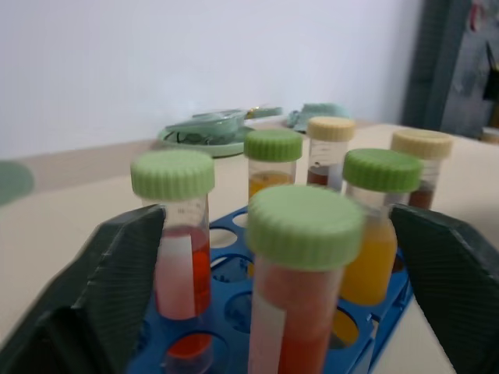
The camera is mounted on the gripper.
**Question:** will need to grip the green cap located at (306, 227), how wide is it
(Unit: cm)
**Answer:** About 3.2 centimetres.

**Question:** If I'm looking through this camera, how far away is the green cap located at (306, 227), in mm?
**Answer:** About 80 millimetres.

